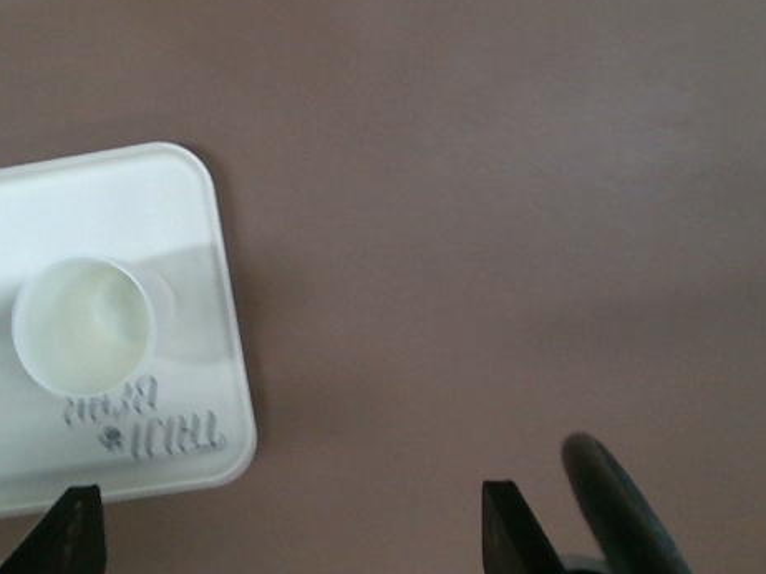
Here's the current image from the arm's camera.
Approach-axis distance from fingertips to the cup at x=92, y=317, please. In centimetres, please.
25.4 centimetres
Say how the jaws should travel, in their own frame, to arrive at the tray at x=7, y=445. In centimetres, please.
Left 20.3 centimetres, down 9.4 centimetres, forward 25.1 centimetres
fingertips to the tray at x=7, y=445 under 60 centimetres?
Yes
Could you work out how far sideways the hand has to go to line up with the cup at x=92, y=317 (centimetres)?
Left 14.4 centimetres
